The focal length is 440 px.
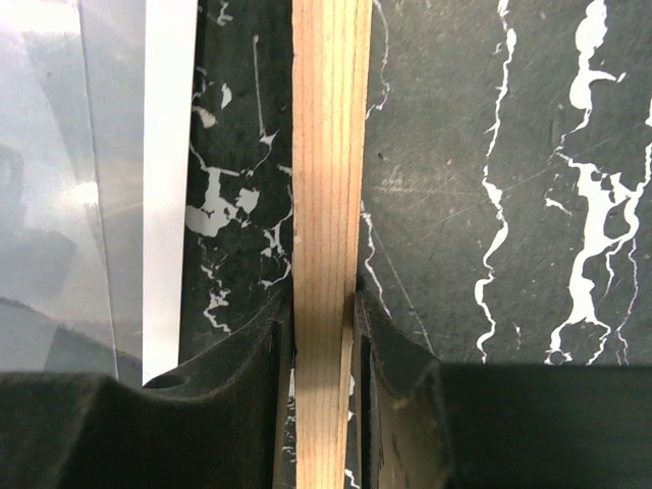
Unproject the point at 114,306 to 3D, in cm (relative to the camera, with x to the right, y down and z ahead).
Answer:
(-6.9, 2.0, 14.6)

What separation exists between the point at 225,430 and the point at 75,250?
0.099m

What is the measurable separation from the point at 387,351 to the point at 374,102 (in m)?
0.072

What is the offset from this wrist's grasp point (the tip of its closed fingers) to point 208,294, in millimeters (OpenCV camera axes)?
(-38, -2, 1)

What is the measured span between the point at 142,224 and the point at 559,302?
5.75 inches

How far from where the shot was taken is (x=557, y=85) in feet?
0.414

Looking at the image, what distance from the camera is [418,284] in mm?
152

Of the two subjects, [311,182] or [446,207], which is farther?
[446,207]

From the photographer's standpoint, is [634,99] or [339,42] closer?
[339,42]

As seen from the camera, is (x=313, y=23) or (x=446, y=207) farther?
(x=446, y=207)

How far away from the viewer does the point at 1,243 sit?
0.135 m

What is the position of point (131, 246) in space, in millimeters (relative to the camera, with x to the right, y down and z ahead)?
(-59, 0, 138)

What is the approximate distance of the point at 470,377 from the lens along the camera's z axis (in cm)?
3.3

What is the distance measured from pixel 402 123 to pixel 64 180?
0.098 metres

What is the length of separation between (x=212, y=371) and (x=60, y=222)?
0.274 ft

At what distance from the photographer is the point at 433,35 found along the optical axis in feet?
0.391

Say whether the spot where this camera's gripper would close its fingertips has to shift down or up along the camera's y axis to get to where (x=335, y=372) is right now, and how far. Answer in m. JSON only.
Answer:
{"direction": "down", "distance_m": 0.023}

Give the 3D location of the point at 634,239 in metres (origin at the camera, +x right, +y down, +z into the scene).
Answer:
(0.108, -0.002, 0.149)

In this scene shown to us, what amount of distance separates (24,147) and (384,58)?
0.101 m

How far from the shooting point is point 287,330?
0.128 metres

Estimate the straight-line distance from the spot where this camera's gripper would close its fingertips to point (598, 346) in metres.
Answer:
0.113

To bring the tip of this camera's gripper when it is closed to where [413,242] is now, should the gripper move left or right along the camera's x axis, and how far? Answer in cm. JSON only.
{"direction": "right", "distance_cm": 3.0}

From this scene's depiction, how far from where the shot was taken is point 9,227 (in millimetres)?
133

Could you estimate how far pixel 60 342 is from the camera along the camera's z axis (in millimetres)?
150

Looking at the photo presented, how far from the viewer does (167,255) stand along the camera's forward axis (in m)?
0.140
